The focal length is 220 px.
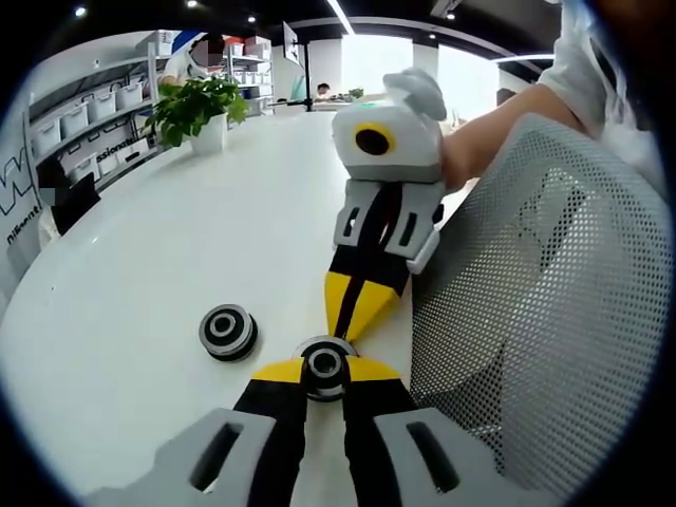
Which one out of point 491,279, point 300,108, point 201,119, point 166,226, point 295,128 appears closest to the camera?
point 491,279

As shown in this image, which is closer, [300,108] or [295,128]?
[295,128]

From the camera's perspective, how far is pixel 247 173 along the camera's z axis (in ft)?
1.349

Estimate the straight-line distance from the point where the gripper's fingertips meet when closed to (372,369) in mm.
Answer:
26

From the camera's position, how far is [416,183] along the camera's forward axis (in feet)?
0.497

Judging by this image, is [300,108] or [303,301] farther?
[300,108]

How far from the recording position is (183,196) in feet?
1.151

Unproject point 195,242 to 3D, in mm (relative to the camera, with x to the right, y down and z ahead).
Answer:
(-173, -18, 241)

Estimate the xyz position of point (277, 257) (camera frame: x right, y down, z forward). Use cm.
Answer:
(-5.7, 0.0, 22.0)

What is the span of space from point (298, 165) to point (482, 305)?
41.4 cm

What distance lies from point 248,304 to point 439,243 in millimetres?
180

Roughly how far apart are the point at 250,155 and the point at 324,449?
60.4 cm

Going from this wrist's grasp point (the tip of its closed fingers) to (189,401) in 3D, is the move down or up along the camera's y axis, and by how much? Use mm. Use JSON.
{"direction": "down", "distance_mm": 43}

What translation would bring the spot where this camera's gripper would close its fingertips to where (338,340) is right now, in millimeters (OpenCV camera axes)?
(-1, -6, 19)

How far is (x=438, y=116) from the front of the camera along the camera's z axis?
4.64 inches

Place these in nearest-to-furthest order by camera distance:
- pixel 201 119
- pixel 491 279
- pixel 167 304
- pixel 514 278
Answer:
pixel 514 278 < pixel 491 279 < pixel 167 304 < pixel 201 119

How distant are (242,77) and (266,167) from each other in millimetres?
3452

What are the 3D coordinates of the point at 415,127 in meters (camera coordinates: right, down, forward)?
(0.049, -0.079, 0.113)

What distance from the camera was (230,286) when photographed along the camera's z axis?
191 mm

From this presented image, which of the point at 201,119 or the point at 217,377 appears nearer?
the point at 217,377

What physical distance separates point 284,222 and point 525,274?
0.253 meters

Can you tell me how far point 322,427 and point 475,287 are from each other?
0.495 ft

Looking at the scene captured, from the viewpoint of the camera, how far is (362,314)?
13.8 cm

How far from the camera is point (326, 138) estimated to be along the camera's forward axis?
2.050 ft

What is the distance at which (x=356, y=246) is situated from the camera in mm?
159

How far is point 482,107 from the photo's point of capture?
3148mm

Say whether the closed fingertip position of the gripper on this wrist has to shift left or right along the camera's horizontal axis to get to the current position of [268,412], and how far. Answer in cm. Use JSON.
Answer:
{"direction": "left", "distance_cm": 2.7}
